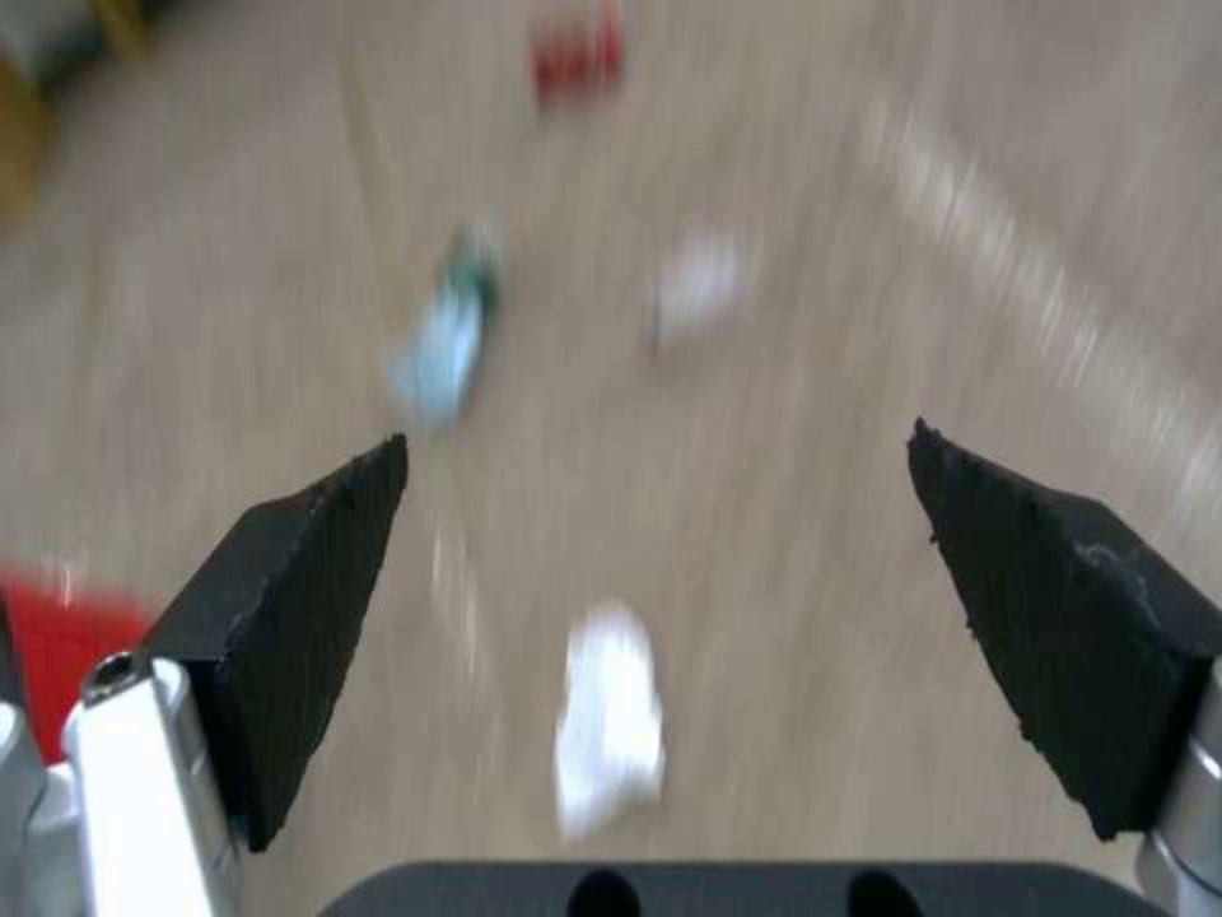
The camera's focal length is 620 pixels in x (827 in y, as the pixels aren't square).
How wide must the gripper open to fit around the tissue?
The tissue: about 0.085 m.
